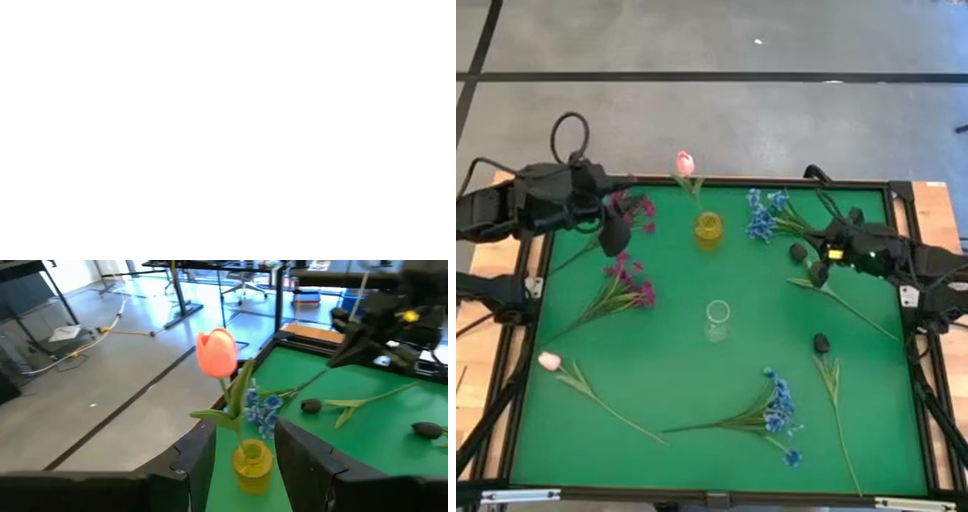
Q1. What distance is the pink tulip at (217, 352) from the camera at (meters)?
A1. 0.20m

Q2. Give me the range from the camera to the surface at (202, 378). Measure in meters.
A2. 2.04m

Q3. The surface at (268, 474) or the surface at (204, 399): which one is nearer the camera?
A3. the surface at (268, 474)

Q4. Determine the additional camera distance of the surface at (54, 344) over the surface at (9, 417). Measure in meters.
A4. 0.71m

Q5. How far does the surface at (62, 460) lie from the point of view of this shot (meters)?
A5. 1.53m

